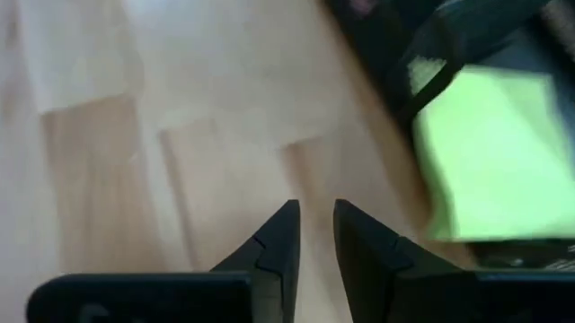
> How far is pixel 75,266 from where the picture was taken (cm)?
11.1 centimetres from the camera.
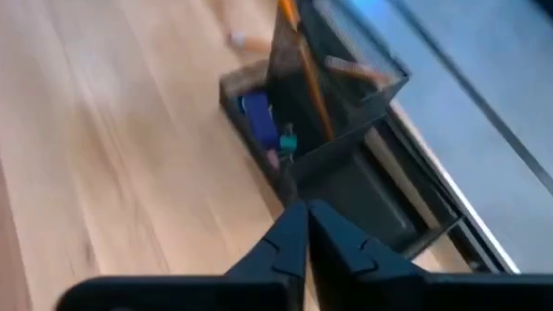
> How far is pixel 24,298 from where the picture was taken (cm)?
20.7 centimetres from the camera.
